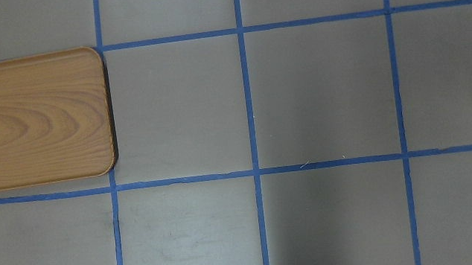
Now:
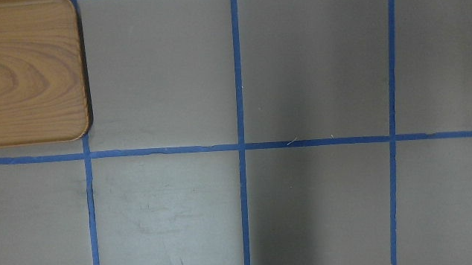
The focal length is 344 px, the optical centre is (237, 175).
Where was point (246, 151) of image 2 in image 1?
[261, 176]
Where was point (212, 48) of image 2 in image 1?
[224, 83]
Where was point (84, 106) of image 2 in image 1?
[110, 144]
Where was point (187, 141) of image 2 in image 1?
[204, 170]
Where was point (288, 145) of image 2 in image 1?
[301, 168]
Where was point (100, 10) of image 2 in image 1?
[123, 59]
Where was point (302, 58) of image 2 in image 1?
[309, 86]
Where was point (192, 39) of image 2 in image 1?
[205, 77]
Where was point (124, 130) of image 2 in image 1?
[147, 163]
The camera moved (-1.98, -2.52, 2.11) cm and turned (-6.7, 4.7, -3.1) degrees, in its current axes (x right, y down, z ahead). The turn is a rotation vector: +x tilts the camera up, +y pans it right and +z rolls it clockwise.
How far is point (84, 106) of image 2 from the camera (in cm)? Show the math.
In image 1: (110, 144)
Lens distortion: small
With the camera's turn undone = (110, 144) rotated by (6.7, -4.7, 3.1) degrees = (77, 93)
Disparity in y = 93 - 106 = -13 px
Pixels from centre = 93 - 175 = -82 px
Depth = (focal length × move down - pixels from centre × move ahead) / disparity = (344 × (-2.52) - (-82) × 2.11) / (-13) = (-866.88 - (-173.02)) / (-13) = -693.86 / (-13) = 53.4 cm
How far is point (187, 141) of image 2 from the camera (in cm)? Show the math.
In image 1: (204, 170)
Lens distortion: small
With the camera's turn undone = (204, 170) rotated by (6.7, -4.7, 3.1) degrees = (176, 127)
Disparity in y = 127 - 141 = -14 px
Pixels from centre = 127 - 175 = -48 px
Depth = (focal length × move down - pixels from centre × move ahead) / disparity = (344 × (-2.52) - (-48) × 2.11) / (-14) = (-866.88 - (-101.28)) / (-14) = -765.6 / (-14) = 54.7 cm
